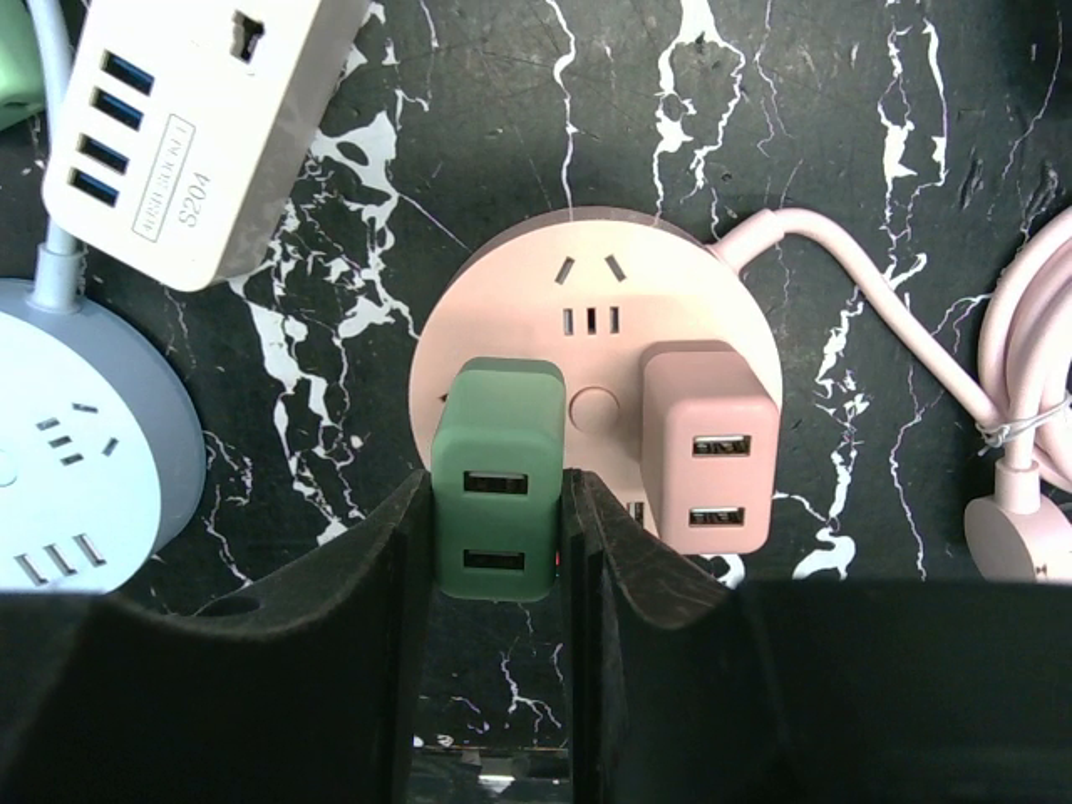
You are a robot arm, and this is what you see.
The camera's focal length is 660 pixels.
If the image were flipped vertically, which would be further left, the teal plug located at 499,436 or the green plug located at 30,82? Answer: The green plug
If a flashlight at the green plug located at 30,82 were aimed straight at the teal plug located at 499,436, which way across the photo would its beam point, right or left? Answer: Right
